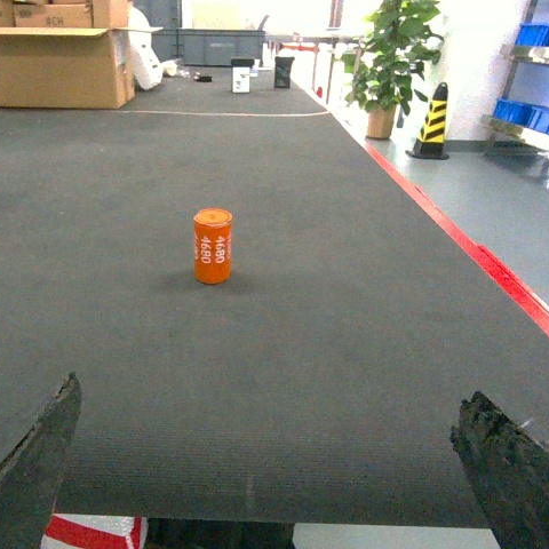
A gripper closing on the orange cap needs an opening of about 4.2 centimetres.
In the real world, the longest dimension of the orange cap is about 9.0 centimetres.
